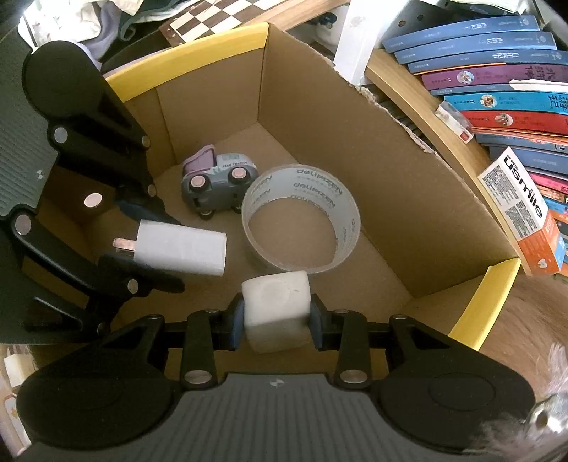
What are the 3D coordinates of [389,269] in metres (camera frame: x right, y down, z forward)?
(0.098, 0.028, 0.208)

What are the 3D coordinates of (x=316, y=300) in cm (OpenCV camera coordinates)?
(2.1, 3.2, 12.7)

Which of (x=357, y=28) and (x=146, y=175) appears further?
(x=357, y=28)

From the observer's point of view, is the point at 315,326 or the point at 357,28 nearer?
the point at 315,326

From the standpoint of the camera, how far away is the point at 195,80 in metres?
0.164

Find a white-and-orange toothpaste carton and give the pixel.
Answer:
(529, 210)

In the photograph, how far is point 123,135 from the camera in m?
0.108

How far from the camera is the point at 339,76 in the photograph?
0.140 metres

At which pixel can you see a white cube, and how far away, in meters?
[276, 309], 0.131 meters

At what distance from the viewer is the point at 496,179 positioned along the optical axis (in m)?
0.197

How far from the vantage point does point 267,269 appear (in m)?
0.177

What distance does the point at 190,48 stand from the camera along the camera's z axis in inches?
5.39

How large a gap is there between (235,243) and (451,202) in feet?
0.513

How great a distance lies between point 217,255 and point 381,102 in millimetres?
294

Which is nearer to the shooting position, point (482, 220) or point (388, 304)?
point (482, 220)

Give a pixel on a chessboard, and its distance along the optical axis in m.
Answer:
(213, 14), 0.243 m

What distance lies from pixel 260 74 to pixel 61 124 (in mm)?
171

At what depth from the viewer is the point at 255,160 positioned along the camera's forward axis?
240mm

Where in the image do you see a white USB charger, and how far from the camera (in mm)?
(181, 247), 133 mm

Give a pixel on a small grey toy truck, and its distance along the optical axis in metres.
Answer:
[218, 184], 0.183 metres

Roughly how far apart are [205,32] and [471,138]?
0.340 m

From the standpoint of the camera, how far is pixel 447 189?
122mm

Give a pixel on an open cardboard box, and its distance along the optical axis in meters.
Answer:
(390,160), 0.145 meters
